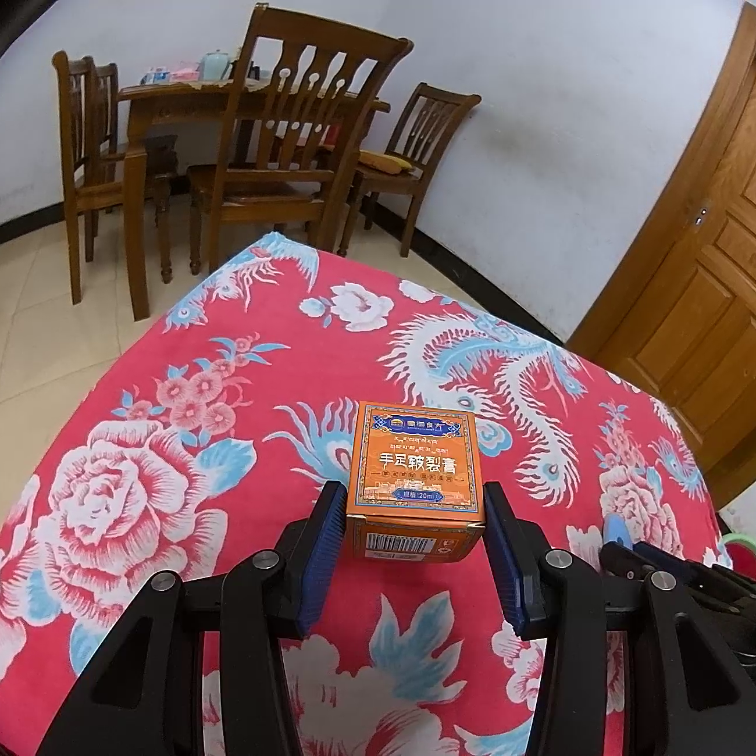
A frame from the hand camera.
Comparing the orange carton with the red floral cloth, the object at greater depth is the red floral cloth.
Measured across, the orange carton comes to 43mm.
